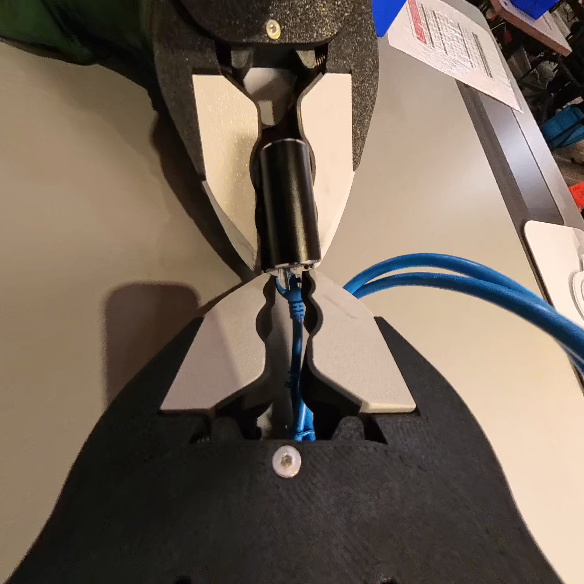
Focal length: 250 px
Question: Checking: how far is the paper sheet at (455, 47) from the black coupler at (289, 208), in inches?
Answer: 21.9 inches

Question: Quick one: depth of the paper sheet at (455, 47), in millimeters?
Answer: 411 millimeters

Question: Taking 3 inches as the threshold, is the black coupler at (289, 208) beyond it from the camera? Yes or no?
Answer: yes

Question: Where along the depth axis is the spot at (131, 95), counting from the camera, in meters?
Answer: 0.181 meters

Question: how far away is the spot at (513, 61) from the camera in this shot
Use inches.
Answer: 126.5 inches

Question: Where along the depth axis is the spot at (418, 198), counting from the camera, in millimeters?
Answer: 260 millimeters

